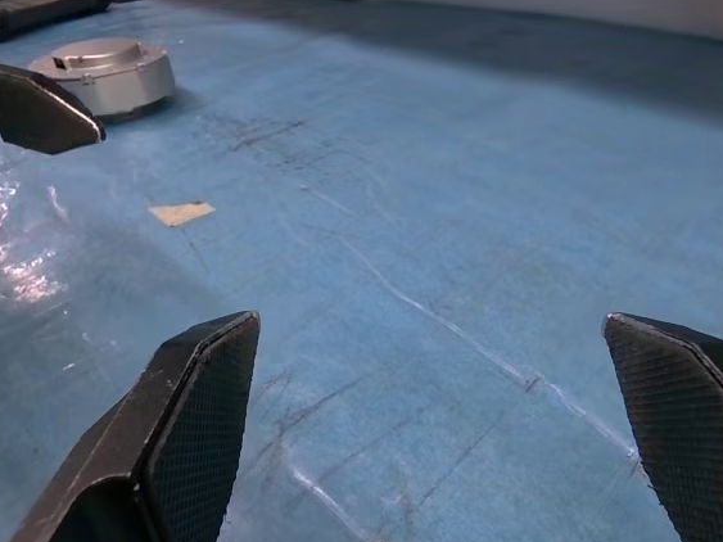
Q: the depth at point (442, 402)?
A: 16.0 centimetres
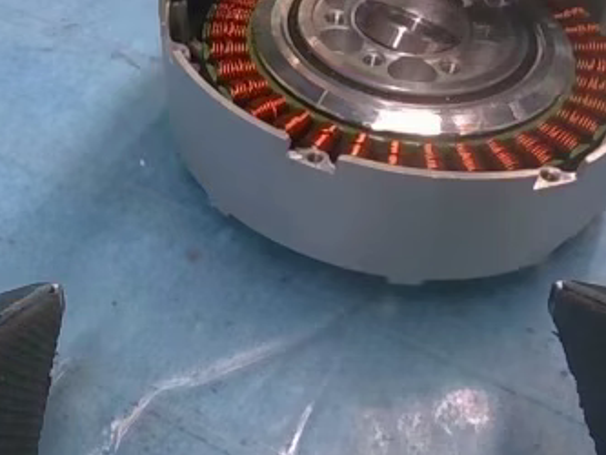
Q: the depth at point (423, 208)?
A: 10.1 centimetres
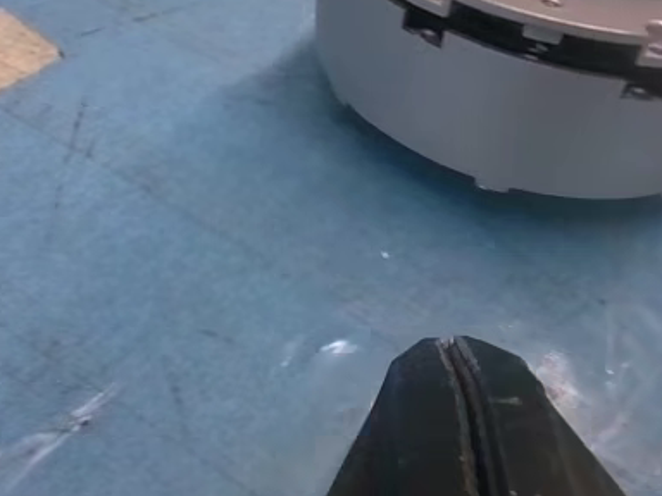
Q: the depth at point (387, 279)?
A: 11.5 centimetres
